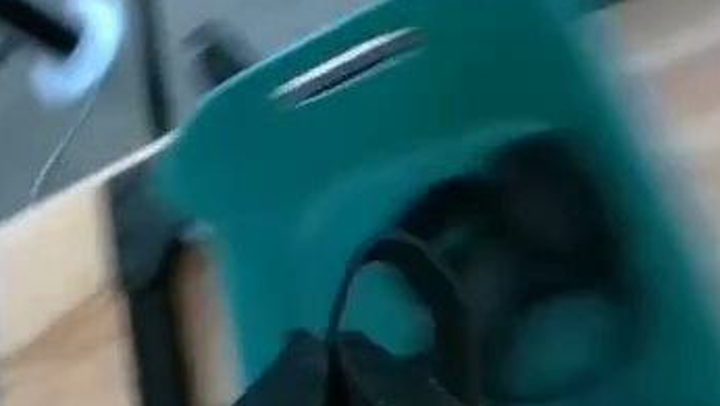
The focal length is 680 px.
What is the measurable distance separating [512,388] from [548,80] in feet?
0.341

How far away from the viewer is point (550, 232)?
0.759 ft

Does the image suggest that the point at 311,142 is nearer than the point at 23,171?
Yes

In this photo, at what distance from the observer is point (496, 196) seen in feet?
0.798

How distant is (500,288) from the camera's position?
0.236 metres

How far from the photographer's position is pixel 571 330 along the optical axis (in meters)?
0.237

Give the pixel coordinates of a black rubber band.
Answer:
(406, 311)

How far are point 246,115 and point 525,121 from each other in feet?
0.334

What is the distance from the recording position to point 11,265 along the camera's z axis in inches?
14.32

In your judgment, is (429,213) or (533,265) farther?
(429,213)

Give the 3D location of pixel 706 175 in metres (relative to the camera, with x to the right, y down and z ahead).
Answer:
(0.113, -0.008, 0.239)

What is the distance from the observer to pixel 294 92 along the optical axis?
0.236m

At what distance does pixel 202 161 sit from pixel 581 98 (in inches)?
4.95

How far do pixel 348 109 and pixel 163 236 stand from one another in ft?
0.355

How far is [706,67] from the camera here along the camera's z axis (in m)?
0.248

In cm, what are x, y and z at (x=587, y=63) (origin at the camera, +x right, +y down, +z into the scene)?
(5.8, -3.6, 18.5)

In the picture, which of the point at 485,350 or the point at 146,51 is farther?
the point at 146,51

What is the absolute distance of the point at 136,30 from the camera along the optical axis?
5.257ft
